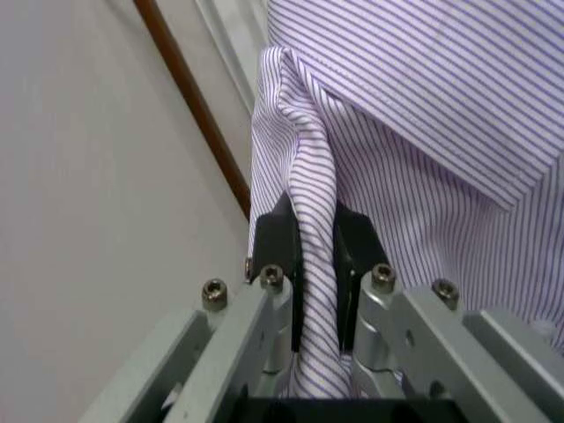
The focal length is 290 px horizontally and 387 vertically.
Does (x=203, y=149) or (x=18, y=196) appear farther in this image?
(x=203, y=149)

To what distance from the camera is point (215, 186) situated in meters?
0.948

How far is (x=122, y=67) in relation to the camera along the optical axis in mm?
736

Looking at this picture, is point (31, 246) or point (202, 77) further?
point (202, 77)

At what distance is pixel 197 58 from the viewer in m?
1.050

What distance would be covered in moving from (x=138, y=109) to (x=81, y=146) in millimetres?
188

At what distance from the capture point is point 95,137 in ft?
2.069

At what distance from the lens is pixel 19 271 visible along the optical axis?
18.49 inches

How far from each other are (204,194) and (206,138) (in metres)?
0.141

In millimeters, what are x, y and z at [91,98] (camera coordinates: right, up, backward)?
(-426, 197, -642)

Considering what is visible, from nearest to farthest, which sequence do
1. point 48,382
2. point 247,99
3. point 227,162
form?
point 48,382, point 227,162, point 247,99

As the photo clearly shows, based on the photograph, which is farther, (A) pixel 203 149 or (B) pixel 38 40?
(A) pixel 203 149

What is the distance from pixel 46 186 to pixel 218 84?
0.720 metres

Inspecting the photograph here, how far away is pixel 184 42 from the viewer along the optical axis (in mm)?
999

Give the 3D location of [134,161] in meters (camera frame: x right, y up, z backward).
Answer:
(-0.359, 0.097, -0.704)

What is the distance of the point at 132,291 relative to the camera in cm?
62.8

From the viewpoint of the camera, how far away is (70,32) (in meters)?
0.633

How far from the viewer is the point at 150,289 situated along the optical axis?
66.6cm

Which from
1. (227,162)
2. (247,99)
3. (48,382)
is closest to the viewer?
(48,382)

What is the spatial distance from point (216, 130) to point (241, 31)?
0.456 meters

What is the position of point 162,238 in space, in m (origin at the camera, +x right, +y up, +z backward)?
(-0.297, -0.047, -0.727)

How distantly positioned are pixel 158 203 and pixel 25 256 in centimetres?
29.4

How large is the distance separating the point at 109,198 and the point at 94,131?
117 mm
